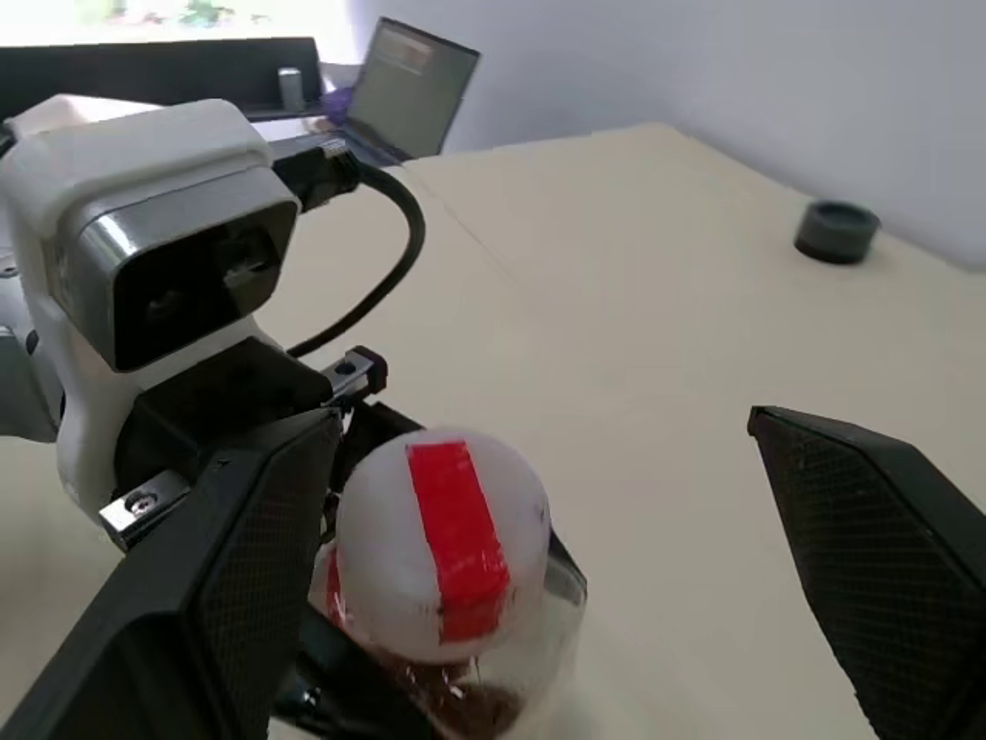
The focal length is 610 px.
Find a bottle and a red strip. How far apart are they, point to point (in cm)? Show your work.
Bottle: pixel (439, 574), depth ~ 10.1 cm
Red strip: pixel (459, 532), depth ~ 10.5 cm
Gap across the image ~ 0.7 cm
Depth gap = 10.5 - 10.1 = 0.4 cm
Distance = sqrt(gap across the image**2 + depth gap**2) = sqrt(0.7**2 + 0.4**2) = 0.8 cm
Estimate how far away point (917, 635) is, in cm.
6.4
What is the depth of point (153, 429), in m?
0.147
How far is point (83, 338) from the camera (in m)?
0.133
